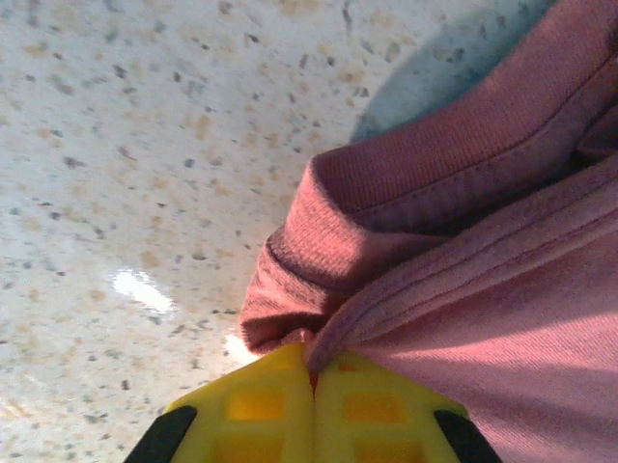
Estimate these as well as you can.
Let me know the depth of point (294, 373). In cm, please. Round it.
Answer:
Close to 8 centimeters.
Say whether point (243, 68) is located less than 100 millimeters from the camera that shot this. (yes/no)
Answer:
Yes
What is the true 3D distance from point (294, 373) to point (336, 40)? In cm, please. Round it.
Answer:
~7 centimeters
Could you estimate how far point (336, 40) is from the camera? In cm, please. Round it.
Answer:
The depth is 8 centimeters.
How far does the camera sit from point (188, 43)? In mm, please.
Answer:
It's roughly 81 millimeters from the lens.
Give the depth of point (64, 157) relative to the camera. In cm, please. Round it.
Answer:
Looks like 9 centimeters.
